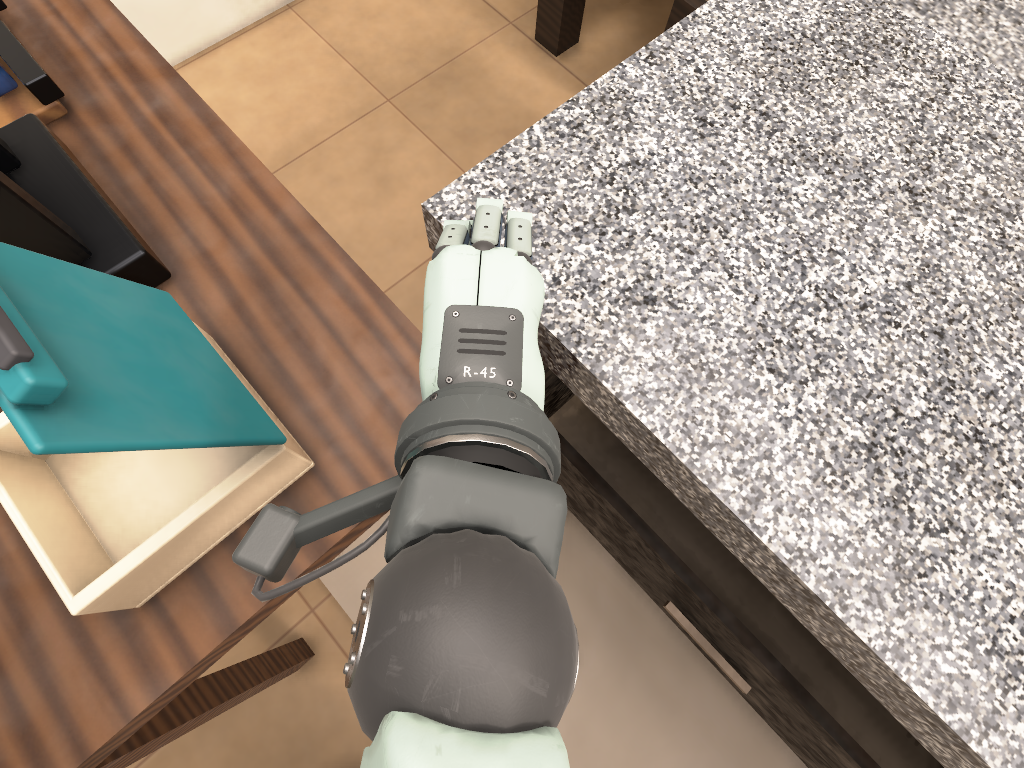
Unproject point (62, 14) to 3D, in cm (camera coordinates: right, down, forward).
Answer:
(-44.8, -36.8, 52.8)

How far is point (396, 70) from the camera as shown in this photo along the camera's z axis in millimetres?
1632

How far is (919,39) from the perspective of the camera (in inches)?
19.51

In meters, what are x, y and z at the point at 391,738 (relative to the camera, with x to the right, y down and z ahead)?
(-0.028, 0.083, 0.124)

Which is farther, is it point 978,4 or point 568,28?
point 568,28

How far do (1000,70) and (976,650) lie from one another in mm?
507

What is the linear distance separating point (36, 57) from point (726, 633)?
42.25 inches

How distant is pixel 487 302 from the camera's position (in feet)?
0.76

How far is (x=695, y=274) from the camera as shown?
40.5 centimetres

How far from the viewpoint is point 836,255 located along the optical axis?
0.41 metres

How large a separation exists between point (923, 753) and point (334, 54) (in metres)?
2.33

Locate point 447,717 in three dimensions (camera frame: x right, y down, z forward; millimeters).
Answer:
(-16, 83, 132)

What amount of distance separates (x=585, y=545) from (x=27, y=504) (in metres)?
1.03

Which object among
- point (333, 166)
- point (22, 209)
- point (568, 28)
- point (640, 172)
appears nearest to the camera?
point (22, 209)

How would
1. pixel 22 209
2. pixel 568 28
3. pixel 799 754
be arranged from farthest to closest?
pixel 568 28 > pixel 799 754 > pixel 22 209

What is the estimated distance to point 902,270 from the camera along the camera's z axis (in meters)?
0.41

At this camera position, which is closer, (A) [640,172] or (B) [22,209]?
(B) [22,209]

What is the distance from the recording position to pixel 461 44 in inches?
66.03

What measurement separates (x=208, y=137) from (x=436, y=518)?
19.18 inches

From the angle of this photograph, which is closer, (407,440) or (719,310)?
(407,440)

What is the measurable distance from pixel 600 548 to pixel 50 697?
1003 millimetres

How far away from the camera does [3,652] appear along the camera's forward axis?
34.9 cm

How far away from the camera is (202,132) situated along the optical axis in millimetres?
489
